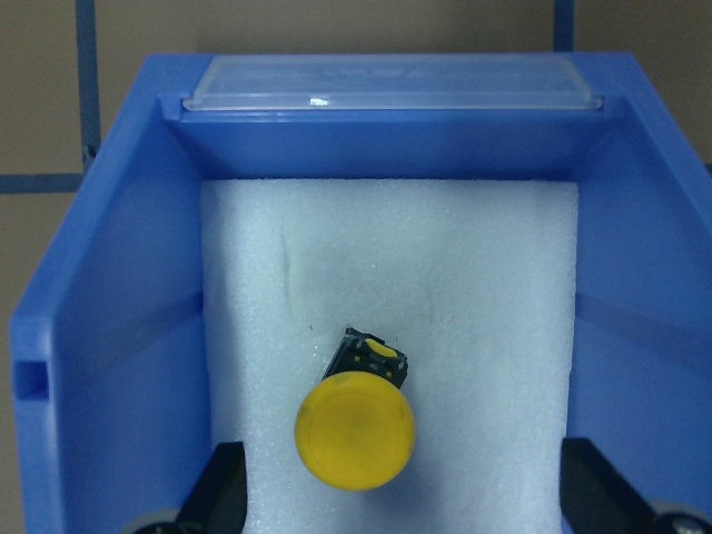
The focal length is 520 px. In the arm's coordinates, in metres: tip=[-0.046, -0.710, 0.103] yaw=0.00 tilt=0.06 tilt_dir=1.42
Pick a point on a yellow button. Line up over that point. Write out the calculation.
Yellow button: pixel (354, 431)
Going straight down, the gripper lands at: (398, 449)
Error right in the picture ≈ -0.013 m
Error up in the picture ≈ 0.007 m
Picture right, in the arm's axes = (cos(yaw), sin(yaw)) = (cos(0.00), sin(0.00)) = (1.000, 0.000)
Picture up, in the arm's axes = (-sin(yaw), cos(yaw)) = (0.000, 1.000)
Move = error right × picture right + error up × picture up = -0.013 × (1.000, 0.000) + 0.007 × (0.000, 1.000) = (-0.013, 0.007) m
New position = tip + move = (-0.046, -0.710) + (-0.013, 0.007) = (-0.059, -0.703) m
Length of the move = √((-0.013)² + 0.007²) = 0.015 m
Lined up to begin with (within 0.02 m)? 0.015 < 0.02, so yes
